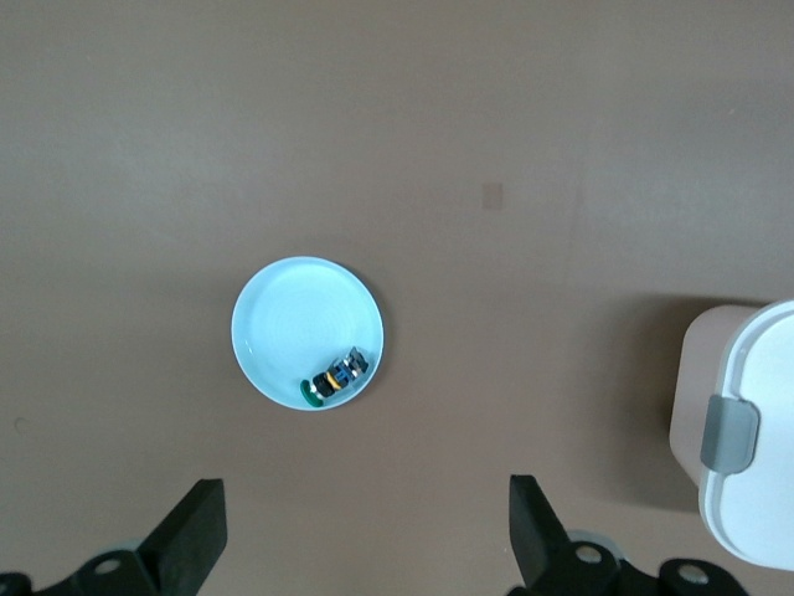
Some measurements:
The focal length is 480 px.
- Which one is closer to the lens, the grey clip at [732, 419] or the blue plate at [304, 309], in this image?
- The grey clip
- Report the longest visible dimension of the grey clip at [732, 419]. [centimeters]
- 6.3 cm
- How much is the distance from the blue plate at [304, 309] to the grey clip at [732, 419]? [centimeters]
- 44.0 cm
